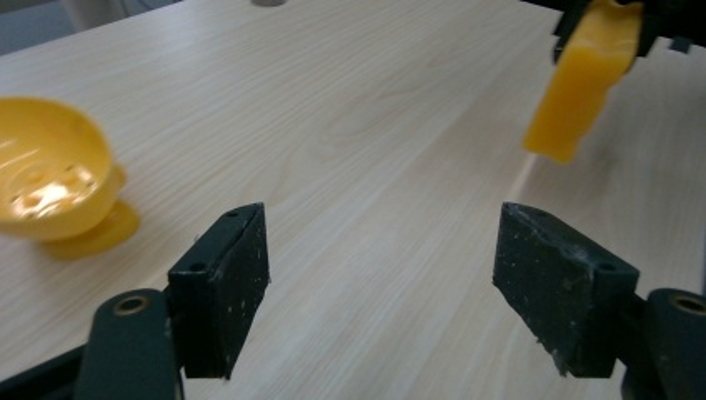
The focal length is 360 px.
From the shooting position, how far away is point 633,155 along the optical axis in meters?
0.309

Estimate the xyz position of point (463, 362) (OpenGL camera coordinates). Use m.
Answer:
(0.056, -0.082, -0.183)

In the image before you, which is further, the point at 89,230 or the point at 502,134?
the point at 502,134

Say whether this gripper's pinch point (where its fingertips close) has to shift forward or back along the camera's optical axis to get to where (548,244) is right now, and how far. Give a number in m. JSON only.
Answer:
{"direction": "back", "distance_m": 0.036}

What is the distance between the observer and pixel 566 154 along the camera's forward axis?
0.214m

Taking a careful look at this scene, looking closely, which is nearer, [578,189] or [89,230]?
[89,230]

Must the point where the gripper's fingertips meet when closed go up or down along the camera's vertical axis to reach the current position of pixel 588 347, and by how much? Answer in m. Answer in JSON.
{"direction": "down", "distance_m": 0.021}

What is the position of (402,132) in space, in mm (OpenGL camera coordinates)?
(42, 58, -312)

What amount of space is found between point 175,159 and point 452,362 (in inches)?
9.24

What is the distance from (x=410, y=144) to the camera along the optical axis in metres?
0.302

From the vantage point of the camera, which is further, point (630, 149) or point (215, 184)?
point (630, 149)

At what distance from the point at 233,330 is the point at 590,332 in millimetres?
70

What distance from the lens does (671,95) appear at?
15.19 inches

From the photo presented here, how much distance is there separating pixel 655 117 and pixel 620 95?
43mm

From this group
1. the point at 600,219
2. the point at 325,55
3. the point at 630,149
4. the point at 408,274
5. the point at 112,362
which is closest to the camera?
the point at 112,362

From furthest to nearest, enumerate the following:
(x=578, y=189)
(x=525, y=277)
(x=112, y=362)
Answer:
1. (x=578, y=189)
2. (x=525, y=277)
3. (x=112, y=362)

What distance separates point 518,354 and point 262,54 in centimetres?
36.8

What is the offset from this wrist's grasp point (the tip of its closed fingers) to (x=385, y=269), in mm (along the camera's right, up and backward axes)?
(10, -34, -104)

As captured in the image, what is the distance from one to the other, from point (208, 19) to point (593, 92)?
438 millimetres

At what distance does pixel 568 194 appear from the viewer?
27.1cm

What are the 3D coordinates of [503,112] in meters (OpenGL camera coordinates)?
(0.144, 0.084, -0.345)

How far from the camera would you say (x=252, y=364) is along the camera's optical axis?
177mm

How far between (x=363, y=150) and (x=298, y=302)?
139 millimetres

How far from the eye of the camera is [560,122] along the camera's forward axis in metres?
0.205

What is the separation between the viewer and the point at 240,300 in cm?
7.9

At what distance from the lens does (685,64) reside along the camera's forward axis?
0.443 m

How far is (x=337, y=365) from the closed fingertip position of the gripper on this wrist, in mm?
100
